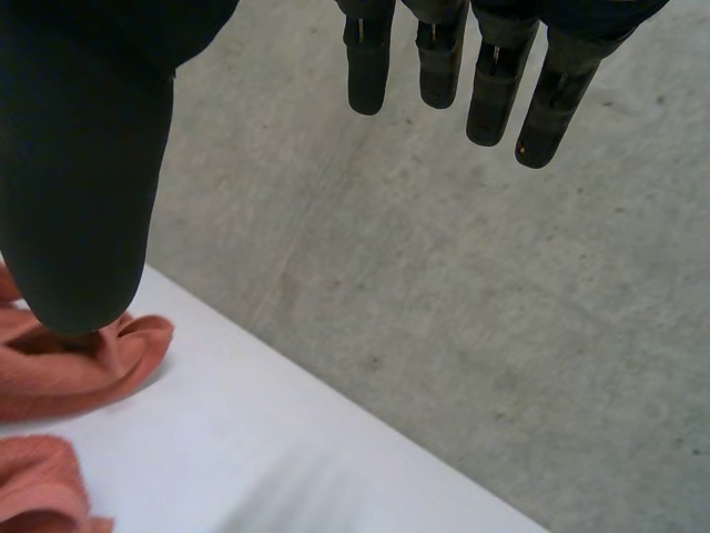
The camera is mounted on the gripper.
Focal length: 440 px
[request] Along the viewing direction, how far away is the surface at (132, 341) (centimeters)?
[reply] 44.2 cm
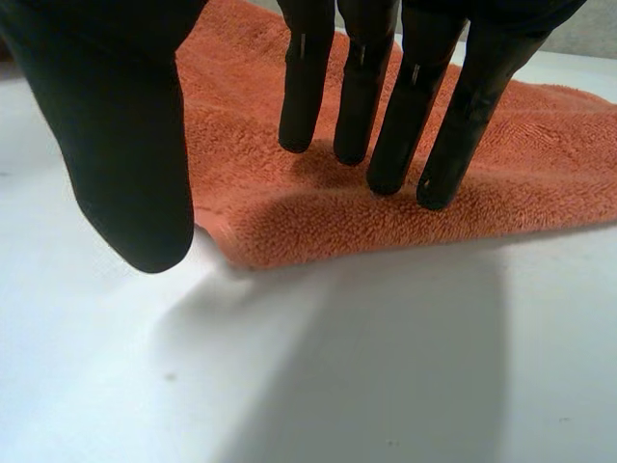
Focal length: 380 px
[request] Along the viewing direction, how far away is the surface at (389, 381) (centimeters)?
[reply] 14.2 cm
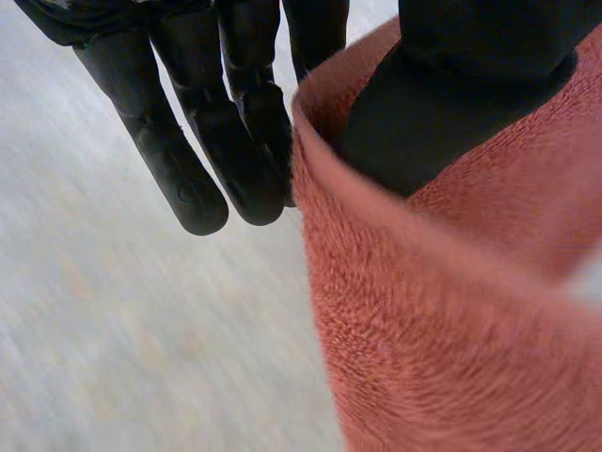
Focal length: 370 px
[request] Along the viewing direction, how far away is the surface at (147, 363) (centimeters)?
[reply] 54.6 cm
